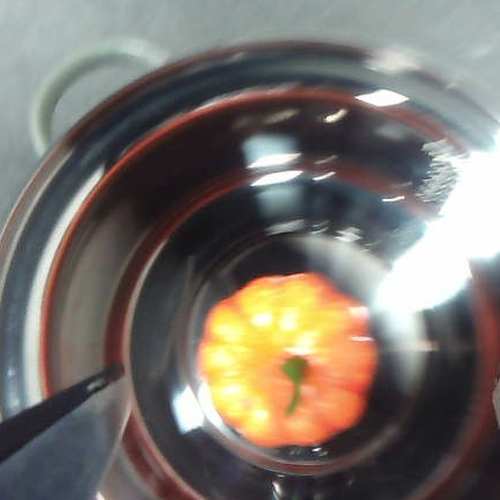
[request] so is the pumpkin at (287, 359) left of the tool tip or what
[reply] Yes
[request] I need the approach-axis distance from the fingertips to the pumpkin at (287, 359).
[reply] 7.4 centimetres
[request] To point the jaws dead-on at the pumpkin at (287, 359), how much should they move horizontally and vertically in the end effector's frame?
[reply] Left: 1.1 centimetres / down: 3.8 centimetres
